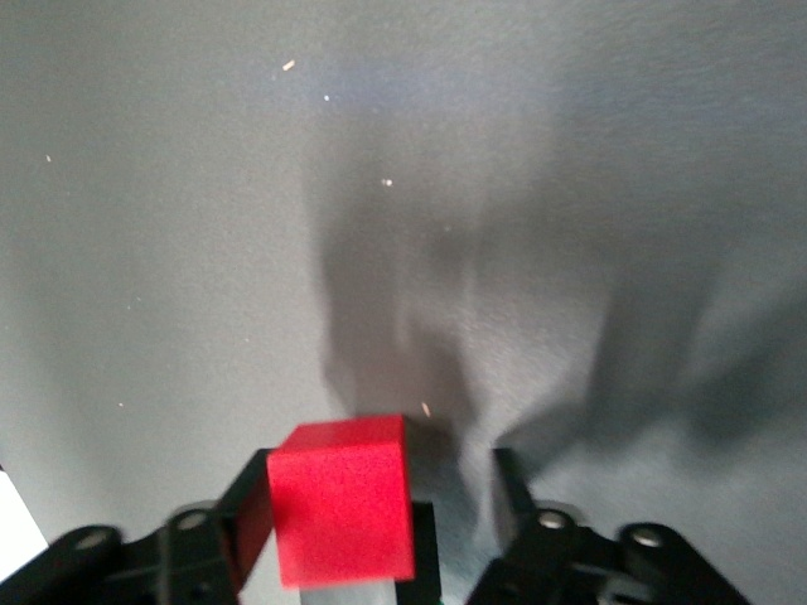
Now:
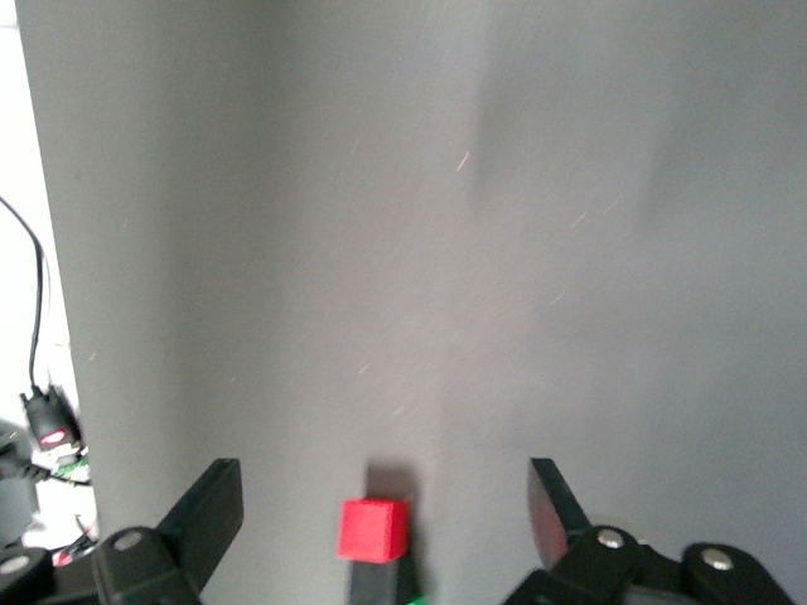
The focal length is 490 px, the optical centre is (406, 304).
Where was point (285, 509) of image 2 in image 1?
[213, 412]
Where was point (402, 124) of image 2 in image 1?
out of view
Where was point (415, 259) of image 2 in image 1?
out of view
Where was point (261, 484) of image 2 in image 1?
[164, 363]
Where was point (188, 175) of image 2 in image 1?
out of view
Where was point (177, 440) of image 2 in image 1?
[20, 284]
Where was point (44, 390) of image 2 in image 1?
out of view
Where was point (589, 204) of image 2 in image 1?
out of view
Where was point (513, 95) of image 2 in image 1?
out of view
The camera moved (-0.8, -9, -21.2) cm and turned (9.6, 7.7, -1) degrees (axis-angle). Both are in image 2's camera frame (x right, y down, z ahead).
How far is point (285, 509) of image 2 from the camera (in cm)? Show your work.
Same point in image 1: (213, 412)
Lens distortion: small
With the camera's turn undone = (213, 412) rotated by (-9.6, -7.7, 1) degrees = (116, 509)
Shift in x = 116 - 285 = -169 px
Pixels from centre = 116 - 406 = -290 px
Depth = (focal length * move right - pixels from centre * move ahead) / shift = (490 * (-0.8) - (-290) * (-21.2)) / (-169) = (-392 - 6148) / (-169) = -6540 / (-169) = 38.7 cm
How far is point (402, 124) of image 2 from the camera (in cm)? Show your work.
Same point in image 1: out of view, so can't triangulate
Depth: about 27.7 cm
